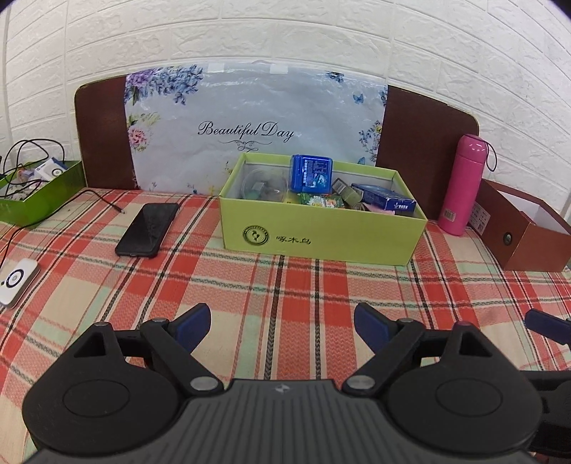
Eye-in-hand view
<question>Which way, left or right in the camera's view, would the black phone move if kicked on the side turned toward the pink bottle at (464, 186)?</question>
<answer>left</answer>
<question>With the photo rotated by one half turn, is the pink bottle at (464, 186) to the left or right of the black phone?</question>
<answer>left</answer>
